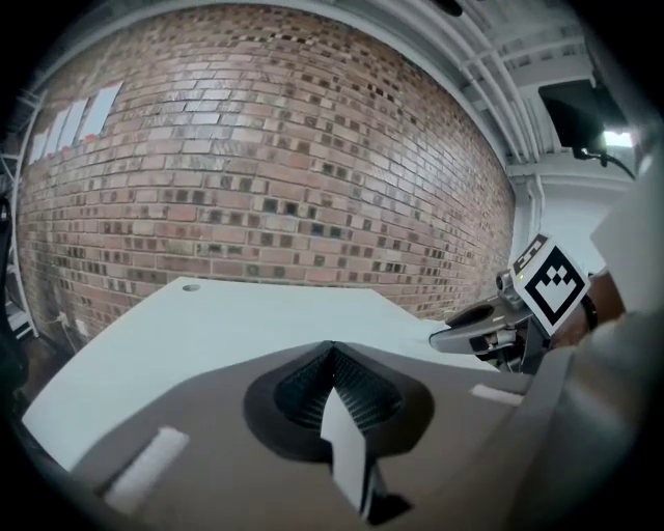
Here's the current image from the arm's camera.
**Question:** I wonder if pixel (384, 192) is further away from the camera than the brick wall at (258, 165).
**Answer:** Yes

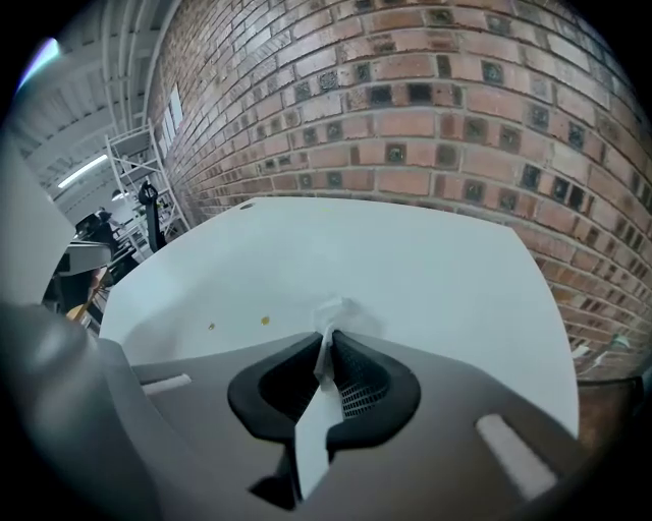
**Question:** I wonder if pixel (432, 175) is further away from the camera than the tissue at (338, 308).
**Answer:** Yes

